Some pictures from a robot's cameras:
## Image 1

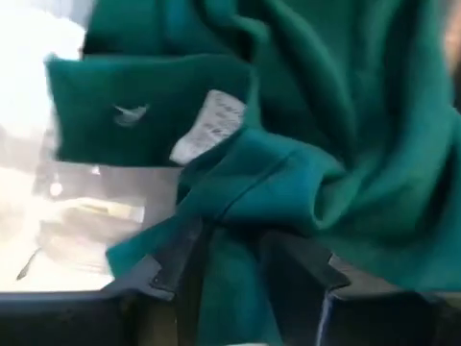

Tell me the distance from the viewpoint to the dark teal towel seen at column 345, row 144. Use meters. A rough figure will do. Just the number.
0.12

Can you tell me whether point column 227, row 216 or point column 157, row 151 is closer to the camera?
point column 227, row 216

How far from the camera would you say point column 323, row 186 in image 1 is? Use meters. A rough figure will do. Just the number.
0.11

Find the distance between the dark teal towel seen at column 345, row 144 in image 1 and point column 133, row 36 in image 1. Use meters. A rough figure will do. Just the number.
0.09

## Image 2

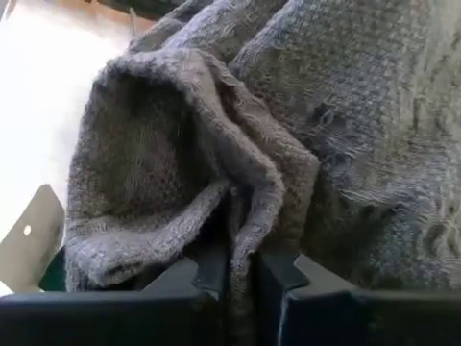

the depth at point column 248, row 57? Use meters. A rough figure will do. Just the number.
0.10

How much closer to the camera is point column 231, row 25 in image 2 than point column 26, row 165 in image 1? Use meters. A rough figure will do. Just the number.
0.02

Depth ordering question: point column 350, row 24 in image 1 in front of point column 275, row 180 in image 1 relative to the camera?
no

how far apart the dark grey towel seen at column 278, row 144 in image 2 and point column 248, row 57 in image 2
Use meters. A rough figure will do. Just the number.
0.03

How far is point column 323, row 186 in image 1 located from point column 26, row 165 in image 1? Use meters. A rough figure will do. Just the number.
0.12

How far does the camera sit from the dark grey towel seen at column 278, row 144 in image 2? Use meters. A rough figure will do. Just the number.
0.10

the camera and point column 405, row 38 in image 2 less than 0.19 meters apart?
yes

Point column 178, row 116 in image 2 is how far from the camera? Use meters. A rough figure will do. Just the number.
0.09

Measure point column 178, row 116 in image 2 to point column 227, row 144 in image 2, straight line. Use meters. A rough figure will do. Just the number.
0.02

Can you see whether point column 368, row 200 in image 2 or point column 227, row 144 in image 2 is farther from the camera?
point column 368, row 200 in image 2

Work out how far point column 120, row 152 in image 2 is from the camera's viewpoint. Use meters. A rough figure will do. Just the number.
0.09

